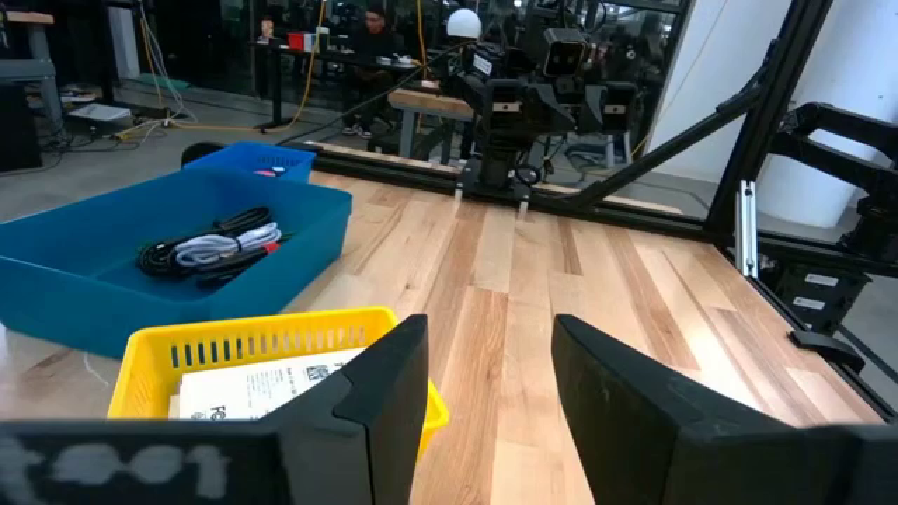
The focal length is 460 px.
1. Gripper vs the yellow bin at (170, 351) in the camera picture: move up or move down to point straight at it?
In the camera picture, the jaws need to travel toward the yellow bin by going down.
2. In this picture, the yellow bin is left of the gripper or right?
With the gripper as reference, the yellow bin sits to the left.
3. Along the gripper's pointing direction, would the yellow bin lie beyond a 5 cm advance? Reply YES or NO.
YES
